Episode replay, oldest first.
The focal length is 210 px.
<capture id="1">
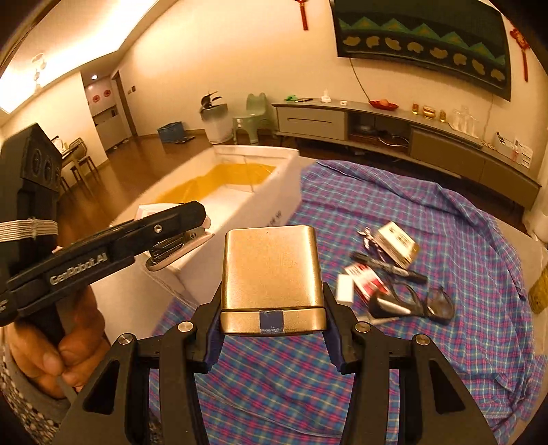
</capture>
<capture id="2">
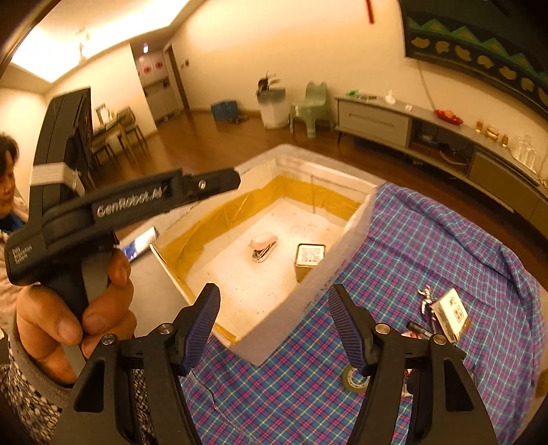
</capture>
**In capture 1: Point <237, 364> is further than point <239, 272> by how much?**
Approximately 134 mm.

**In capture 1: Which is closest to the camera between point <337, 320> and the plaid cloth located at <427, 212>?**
Point <337, 320>.

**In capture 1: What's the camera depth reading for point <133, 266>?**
Approximately 388 mm.

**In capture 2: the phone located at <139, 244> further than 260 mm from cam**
Yes.

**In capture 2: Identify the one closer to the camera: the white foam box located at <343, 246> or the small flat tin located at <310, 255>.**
The white foam box.

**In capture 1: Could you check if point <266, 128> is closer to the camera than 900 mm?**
No.

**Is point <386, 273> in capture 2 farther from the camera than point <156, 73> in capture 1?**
No.

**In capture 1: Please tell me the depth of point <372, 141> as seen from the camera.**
Approximately 1322 mm.

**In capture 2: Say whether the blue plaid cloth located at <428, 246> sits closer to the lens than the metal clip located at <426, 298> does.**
No.

